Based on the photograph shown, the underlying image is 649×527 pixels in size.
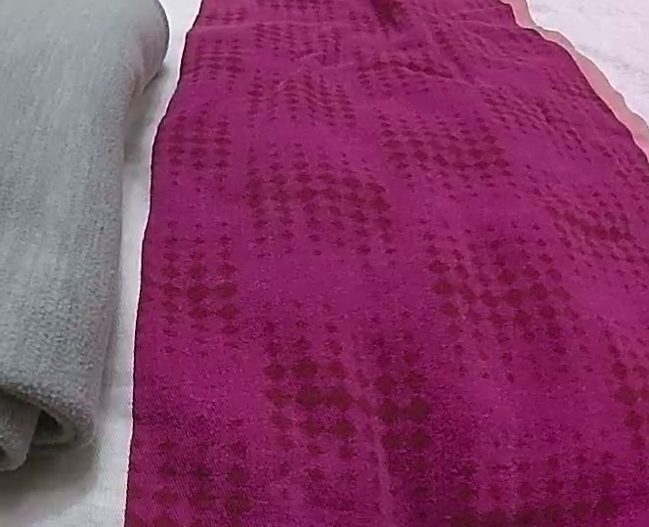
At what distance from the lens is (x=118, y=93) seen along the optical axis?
0.142m

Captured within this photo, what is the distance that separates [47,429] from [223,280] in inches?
2.17

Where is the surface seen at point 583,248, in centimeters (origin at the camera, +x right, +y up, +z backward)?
(7.3, 0.7, -15.9)

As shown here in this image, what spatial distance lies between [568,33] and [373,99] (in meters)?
0.157

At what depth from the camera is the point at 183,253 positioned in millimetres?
140

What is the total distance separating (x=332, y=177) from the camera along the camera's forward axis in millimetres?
164

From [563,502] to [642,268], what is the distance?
0.274 feet

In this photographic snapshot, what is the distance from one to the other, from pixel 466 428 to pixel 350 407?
0.024 meters

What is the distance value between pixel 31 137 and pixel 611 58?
0.272 metres

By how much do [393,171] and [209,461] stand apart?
0.100m

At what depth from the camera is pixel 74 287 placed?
0.099 metres

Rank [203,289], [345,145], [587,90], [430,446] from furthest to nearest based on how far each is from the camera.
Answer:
[587,90] → [345,145] → [203,289] → [430,446]

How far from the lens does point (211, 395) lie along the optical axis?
0.371 feet

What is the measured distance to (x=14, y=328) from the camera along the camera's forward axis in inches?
3.44

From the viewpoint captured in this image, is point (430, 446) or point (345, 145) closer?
point (430, 446)

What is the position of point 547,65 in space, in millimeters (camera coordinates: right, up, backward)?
(103, 90, -247)

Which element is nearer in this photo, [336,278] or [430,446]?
[430,446]

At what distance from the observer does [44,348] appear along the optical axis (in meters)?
0.088

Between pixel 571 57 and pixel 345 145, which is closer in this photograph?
pixel 345 145

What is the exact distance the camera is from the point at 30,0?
174 millimetres

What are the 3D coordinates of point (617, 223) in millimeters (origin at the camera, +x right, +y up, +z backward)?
(92, 16, -172)

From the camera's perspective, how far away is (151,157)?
169 mm

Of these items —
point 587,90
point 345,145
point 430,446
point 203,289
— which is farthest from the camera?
point 587,90
